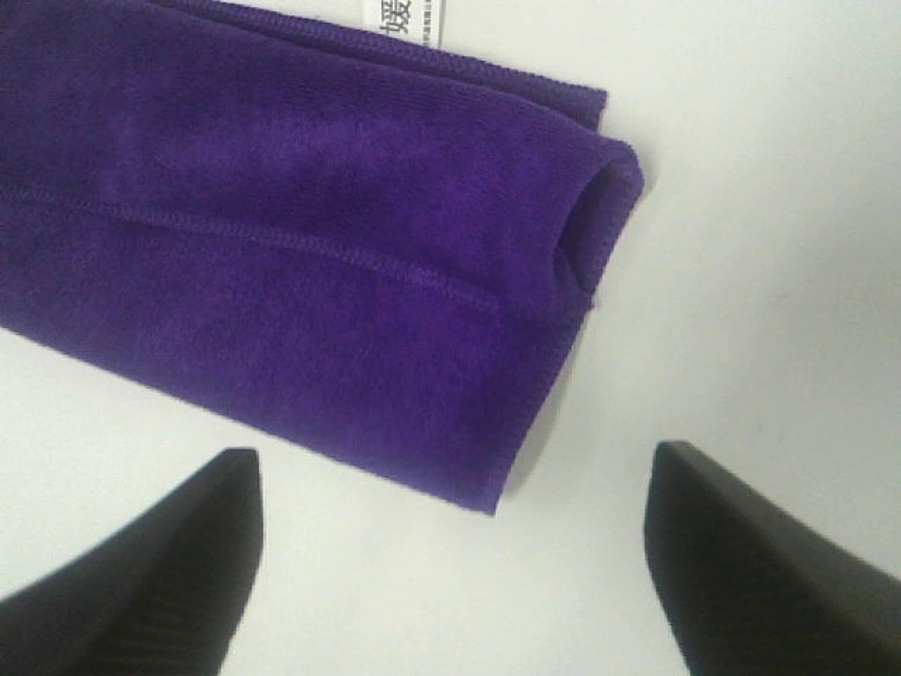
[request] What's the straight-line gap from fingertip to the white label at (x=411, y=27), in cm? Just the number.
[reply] 16.1
